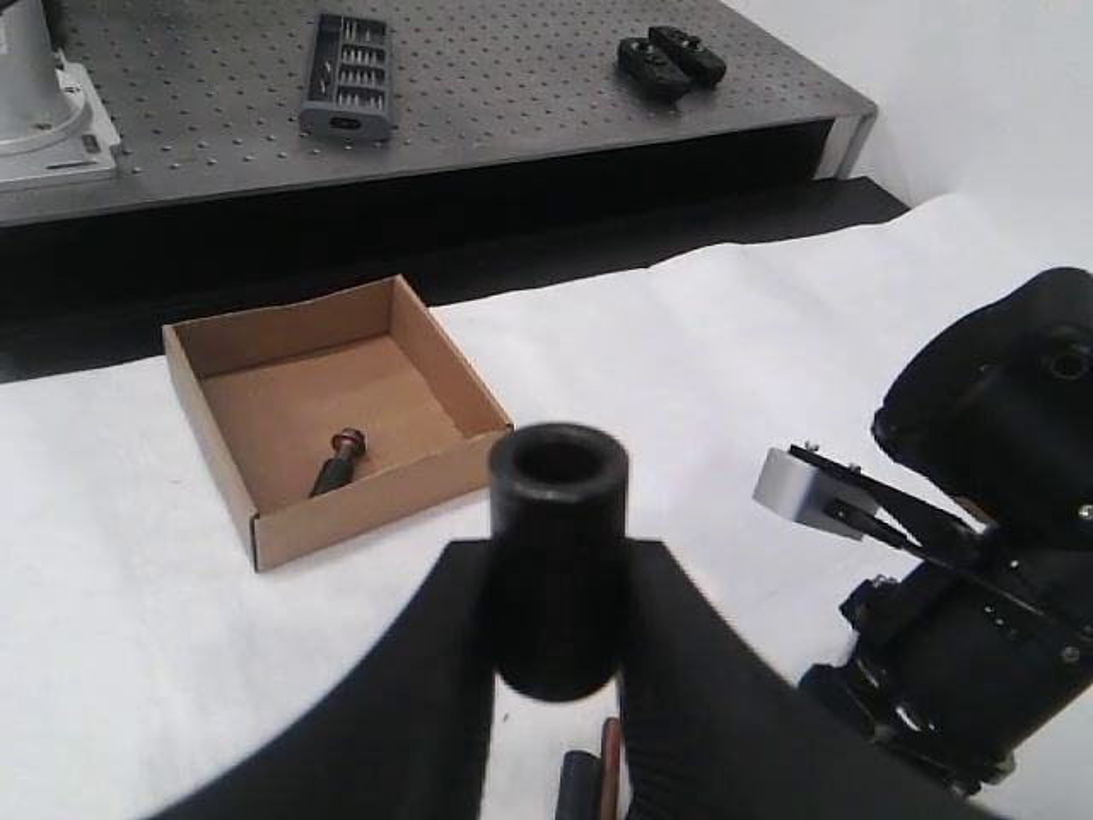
The real-world width of the upright black sleeve is close to 2 centimeters.
Physically, the upright black sleeve is about 4 centimeters in length.
Measured across, the box comes to 15 centimeters.
